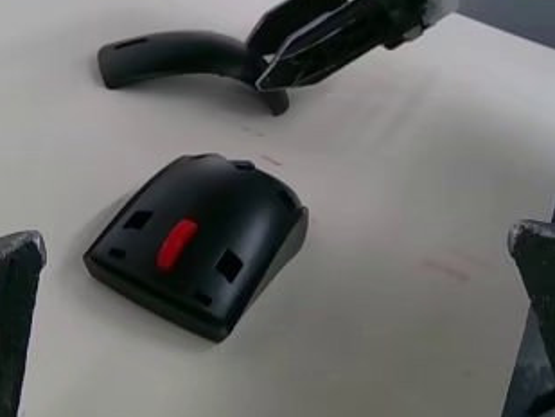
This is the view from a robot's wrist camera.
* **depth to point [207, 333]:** 22.6 cm.
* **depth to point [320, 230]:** 30.6 cm.
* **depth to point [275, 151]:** 35.4 cm.
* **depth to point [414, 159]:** 40.0 cm.
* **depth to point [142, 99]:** 35.9 cm.
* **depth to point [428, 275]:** 30.2 cm.
